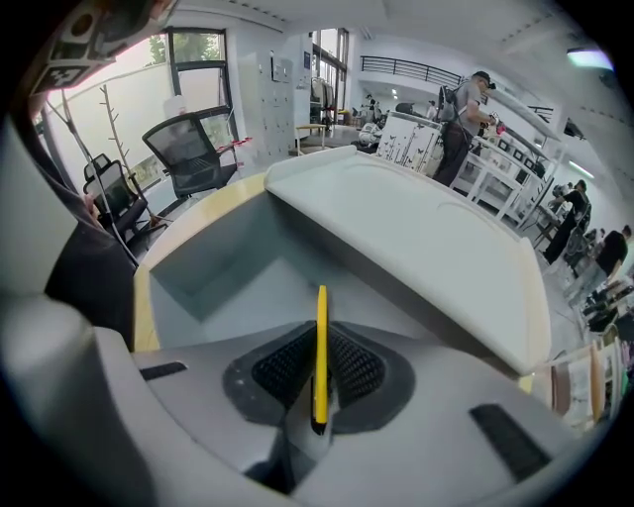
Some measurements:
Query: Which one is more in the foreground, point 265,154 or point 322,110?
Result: point 265,154
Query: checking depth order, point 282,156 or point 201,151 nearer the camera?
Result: point 201,151
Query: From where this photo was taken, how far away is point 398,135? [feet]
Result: 0.7
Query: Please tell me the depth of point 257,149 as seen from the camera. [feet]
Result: 7.3
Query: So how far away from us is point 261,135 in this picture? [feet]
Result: 6.7
